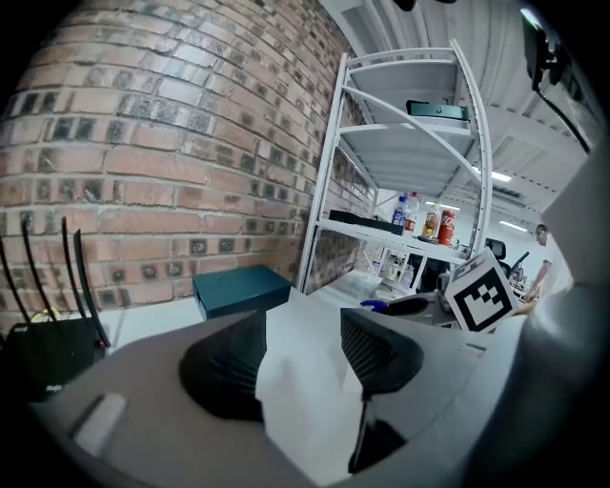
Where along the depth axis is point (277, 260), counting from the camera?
Approximately 56.4 cm.
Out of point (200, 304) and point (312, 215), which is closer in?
Point (200, 304) is in front.
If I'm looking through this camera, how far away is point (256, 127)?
Its depth is about 34.6 cm.
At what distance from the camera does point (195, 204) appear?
The depth is 29.3 cm.
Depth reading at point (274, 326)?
31.6 cm or so.
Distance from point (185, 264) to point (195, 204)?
The distance is about 15.4 cm.
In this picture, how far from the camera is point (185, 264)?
About 30.1 cm.
